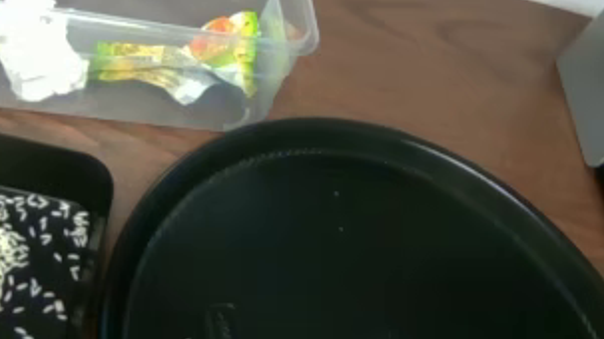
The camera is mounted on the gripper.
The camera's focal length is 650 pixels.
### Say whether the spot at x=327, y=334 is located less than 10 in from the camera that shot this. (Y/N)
N

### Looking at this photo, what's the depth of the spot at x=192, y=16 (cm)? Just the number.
51.9

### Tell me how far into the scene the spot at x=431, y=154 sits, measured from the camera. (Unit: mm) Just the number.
518

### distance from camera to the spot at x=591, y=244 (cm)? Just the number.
54.2

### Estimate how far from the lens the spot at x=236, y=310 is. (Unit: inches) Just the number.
15.5

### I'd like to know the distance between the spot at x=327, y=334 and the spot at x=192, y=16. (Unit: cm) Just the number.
27.2

